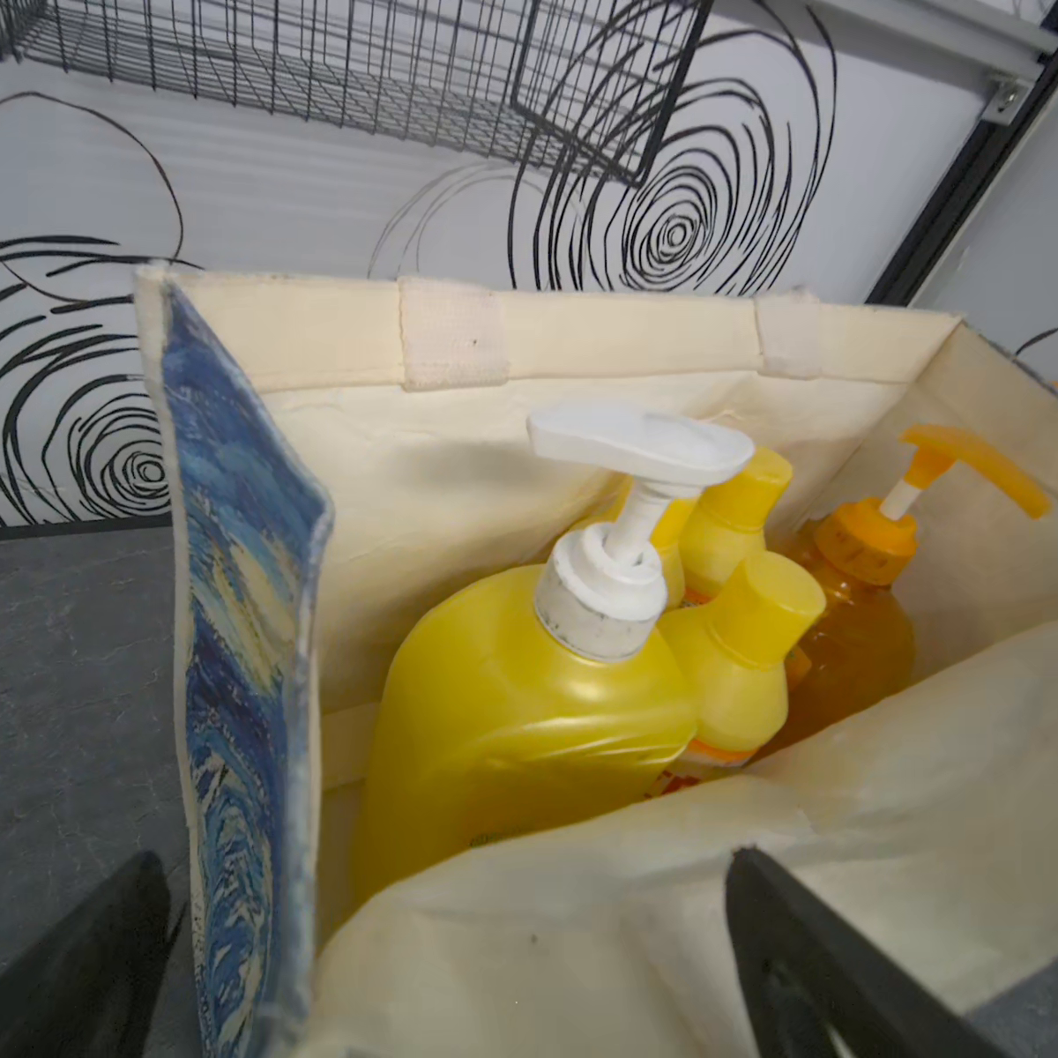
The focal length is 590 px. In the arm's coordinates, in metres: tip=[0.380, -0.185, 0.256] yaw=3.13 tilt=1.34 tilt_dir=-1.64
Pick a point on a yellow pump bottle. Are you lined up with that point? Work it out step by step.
Yellow pump bottle: pixel (518, 696)
Where the gripper would land if lowered vertically: below the image
Error right in the image: about 0.030 m
Error up in the image: about 0.063 m
Image right, in the arm's axes = (cos(yaw), sin(yaw)) = (cos(3.13), sin(3.13)) = (-1.000, 0.012)
Image up, in the arm's axes = (-sin(yaw), cos(yaw)) = (-0.012, -1.000)
Move = error right * image right + error up * image up = 0.030 * (-1.000, 0.012) + 0.063 * (-0.012, -1.000) = (-0.031, -0.063) m
Target = tip + move = (0.380, -0.185) + (-0.031, -0.063) = (0.349, -0.248) m
Length of the move = sqrt((-0.031)^2 + (-0.063)^2) = 0.070 m
Lined up (within 0.02 m)? 0.070 >= 0.02, so no
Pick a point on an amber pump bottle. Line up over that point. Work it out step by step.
Amber pump bottle: pixel (860, 630)
Where the gripper would land if lowered vertically: below the image
Error right in the image: about 0.209 m
Error up in the image: about 0.140 m
Image right, in the arm's axes = (cos(yaw), sin(yaw)) = (cos(3.13), sin(3.13)) = (-1.000, 0.012)
Image up, in the arm's axes = (-sin(yaw), cos(yaw)) = (-0.012, -1.000)
Move = error right * image right + error up * image up = 0.209 * (-1.000, 0.012) + 0.140 * (-0.012, -1.000) = (-0.211, -0.137) m
Target = tip + move = (0.380, -0.185) + (-0.211, -0.137) = (0.169, -0.322) m
Length of the move = sqrt((-0.211)^2 + (-0.137)^2) = 0.252 m
Lined up to begin with (within 0.02 m)? 0.252 >= 0.02, so no
